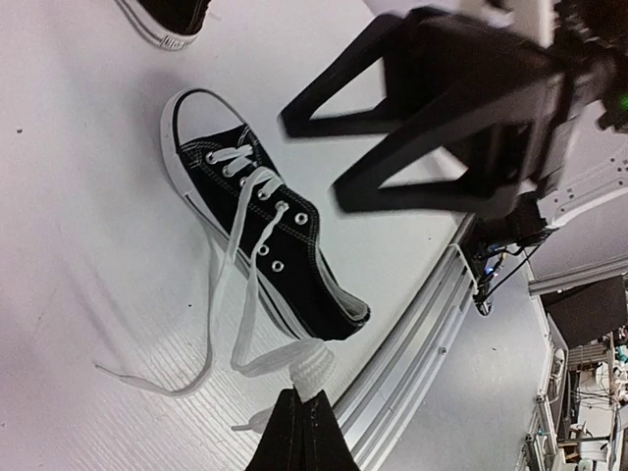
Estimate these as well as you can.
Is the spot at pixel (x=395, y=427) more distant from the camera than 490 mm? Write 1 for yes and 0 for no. 0
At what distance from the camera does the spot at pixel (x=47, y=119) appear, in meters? approximately 0.206 m
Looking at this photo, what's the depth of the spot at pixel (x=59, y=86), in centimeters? approximately 21.6 cm
